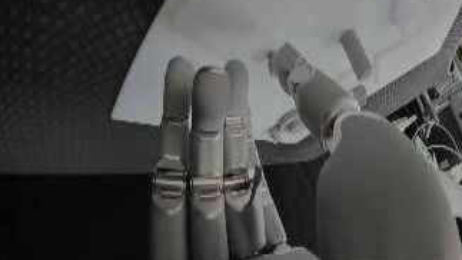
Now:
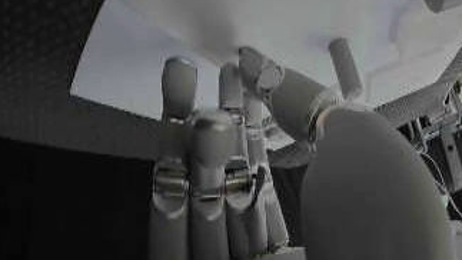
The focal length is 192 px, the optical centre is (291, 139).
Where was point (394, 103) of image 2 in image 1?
[401, 78]
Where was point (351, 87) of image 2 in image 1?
[362, 70]
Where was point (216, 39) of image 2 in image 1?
[249, 47]
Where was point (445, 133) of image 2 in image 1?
[455, 101]
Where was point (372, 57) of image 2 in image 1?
[377, 41]
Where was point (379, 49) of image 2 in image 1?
[382, 32]
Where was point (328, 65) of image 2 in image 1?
[341, 54]
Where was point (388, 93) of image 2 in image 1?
[394, 71]
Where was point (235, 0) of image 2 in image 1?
[265, 13]
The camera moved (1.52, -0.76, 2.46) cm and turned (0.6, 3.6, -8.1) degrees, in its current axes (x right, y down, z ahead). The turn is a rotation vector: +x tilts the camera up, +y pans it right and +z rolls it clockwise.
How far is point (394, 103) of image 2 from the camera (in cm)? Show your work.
In image 1: (401, 78)
Lens distortion: too large to triangulate
Depth ≈ 38.8 cm
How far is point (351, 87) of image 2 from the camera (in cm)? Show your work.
In image 1: (362, 70)
Lens distortion: too large to triangulate
Depth ≈ 12.9 cm
